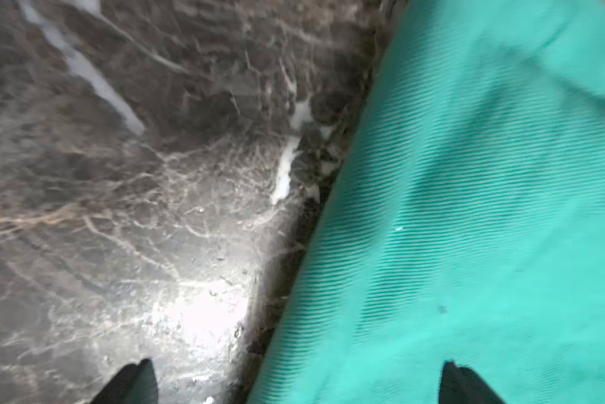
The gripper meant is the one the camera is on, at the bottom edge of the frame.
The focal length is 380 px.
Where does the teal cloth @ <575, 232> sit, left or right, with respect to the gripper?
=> right
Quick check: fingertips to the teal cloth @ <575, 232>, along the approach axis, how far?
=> 61 millimetres
